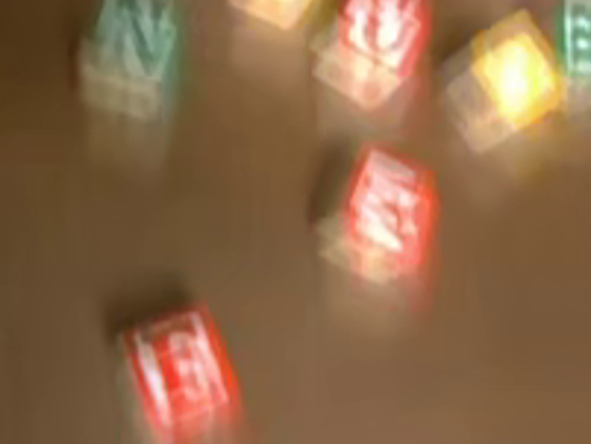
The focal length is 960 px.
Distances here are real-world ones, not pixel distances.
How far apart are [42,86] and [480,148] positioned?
17.4 cm

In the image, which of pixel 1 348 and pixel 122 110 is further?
pixel 122 110

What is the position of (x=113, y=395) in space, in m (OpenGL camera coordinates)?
(-0.063, -0.060, -0.324)

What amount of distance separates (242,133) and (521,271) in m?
0.123

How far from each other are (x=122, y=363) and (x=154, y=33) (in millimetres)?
114

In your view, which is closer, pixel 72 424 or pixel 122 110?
pixel 72 424

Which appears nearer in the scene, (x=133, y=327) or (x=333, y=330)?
(x=133, y=327)

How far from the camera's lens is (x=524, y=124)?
40.0 centimetres

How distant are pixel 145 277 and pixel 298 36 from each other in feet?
0.377

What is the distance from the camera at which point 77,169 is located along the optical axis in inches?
13.31

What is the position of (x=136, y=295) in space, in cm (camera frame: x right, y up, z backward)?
(-5.7, -2.6, -33.5)

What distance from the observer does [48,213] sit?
0.331m

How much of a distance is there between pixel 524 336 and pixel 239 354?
4.51 inches

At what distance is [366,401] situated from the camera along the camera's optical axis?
352mm

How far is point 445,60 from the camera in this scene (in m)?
0.396

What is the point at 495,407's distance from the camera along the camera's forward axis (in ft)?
1.207

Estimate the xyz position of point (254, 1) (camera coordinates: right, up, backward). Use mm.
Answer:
(-17, 84, -365)

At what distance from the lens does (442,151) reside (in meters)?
0.386

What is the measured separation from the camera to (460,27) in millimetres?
402

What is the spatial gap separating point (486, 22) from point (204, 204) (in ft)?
0.485

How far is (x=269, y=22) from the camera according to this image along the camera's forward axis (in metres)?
0.375
